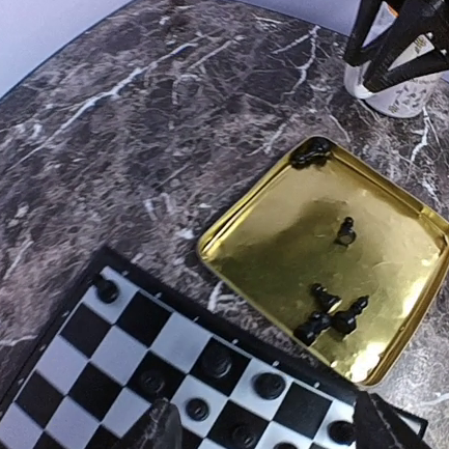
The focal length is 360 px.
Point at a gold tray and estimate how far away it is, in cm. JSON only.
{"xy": [272, 246], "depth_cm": 28.8}
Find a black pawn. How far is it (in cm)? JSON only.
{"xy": [106, 287], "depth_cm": 23.9}
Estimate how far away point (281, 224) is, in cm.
29.9
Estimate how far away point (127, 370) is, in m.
0.216
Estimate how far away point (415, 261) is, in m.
0.292
